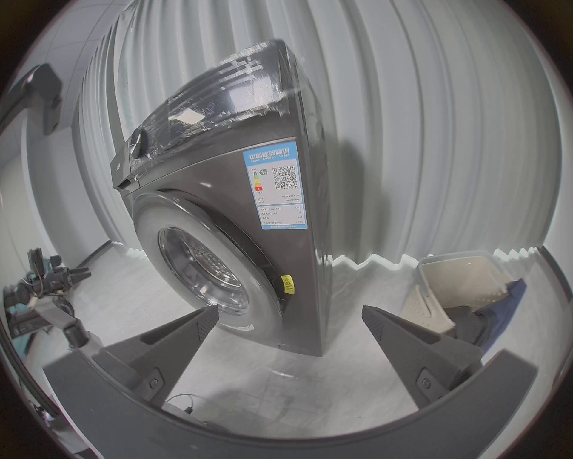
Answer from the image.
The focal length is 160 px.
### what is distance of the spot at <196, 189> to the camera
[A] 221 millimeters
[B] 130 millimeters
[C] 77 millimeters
A

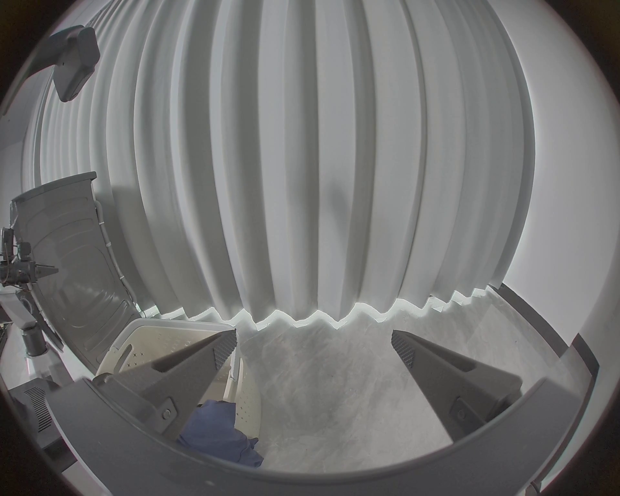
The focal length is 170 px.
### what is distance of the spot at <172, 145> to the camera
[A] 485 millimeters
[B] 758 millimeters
A

